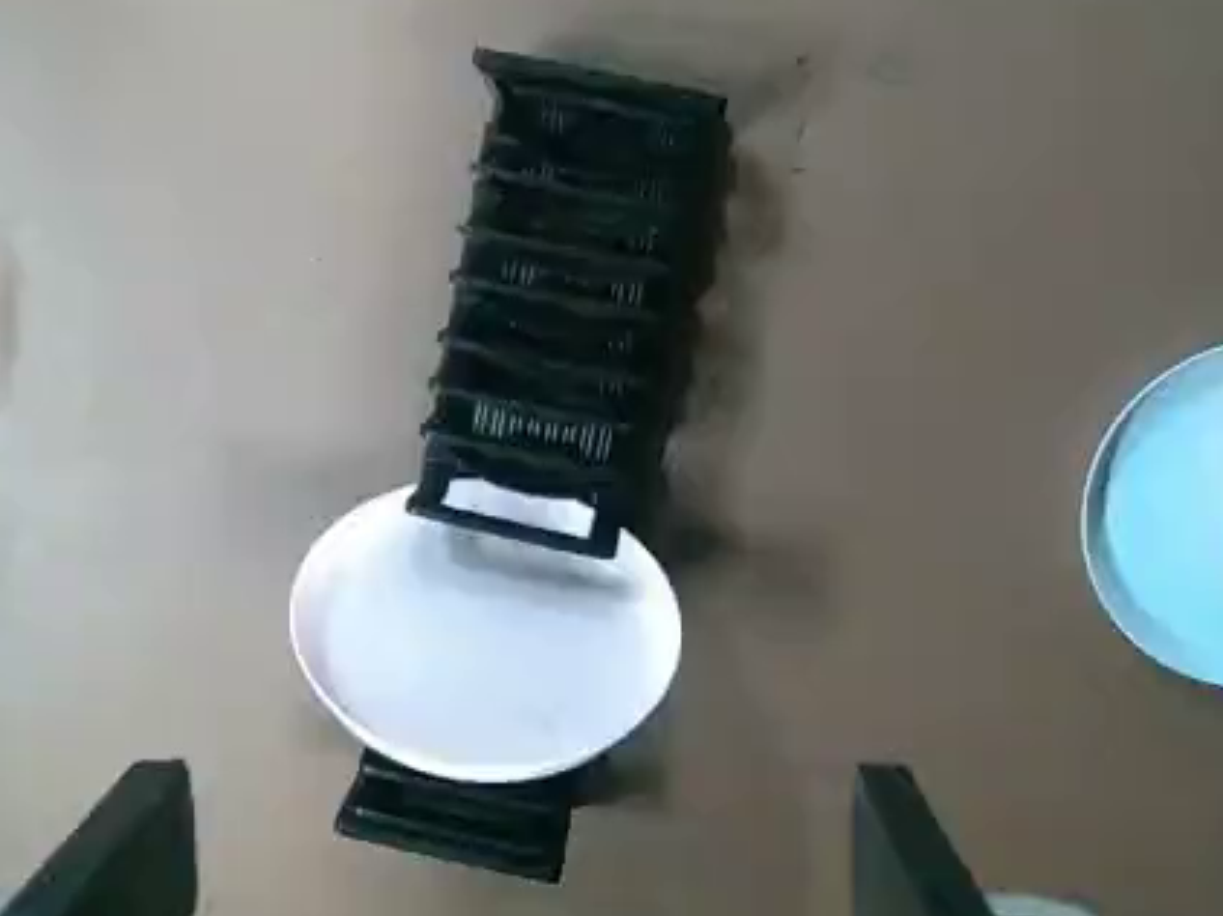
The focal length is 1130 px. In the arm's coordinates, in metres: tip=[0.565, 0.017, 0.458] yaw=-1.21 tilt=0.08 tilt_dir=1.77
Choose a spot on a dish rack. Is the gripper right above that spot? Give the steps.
Dish rack: pixel (592, 233)
Where the gripper would land: (641, 402)
Offset right in the image ≈ -0.024 m
Offset up in the image ≈ 0.086 m
Image right, in the arm's axes = (cos(yaw), sin(yaw)) = (cos(-1.21), sin(-1.21)) = (0.353, -0.936)
Image up, in the arm's axes = (-sin(yaw), cos(yaw)) = (0.936, 0.353)
Move = offset right * image right + offset up * image up = -0.024 * (0.353, -0.936) + 0.086 * (0.936, 0.353) = (0.072, 0.053) m
New position = tip + move = (0.565, 0.017) + (0.072, 0.053) = (0.637, 0.070) m
Distance to move = sqrt(0.072^2 + 0.053^2) = 0.089 m
Lined up (within 0.02 m)? 0.089 >= 0.02, so no
